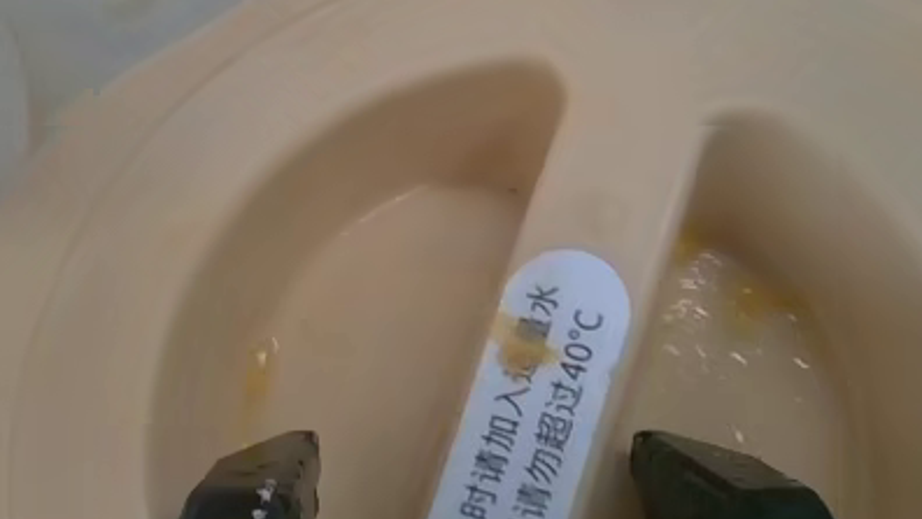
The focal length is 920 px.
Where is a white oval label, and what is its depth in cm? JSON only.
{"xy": [525, 448], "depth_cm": 8.6}
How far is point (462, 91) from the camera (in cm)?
10.2
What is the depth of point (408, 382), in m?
0.111
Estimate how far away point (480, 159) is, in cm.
11.0
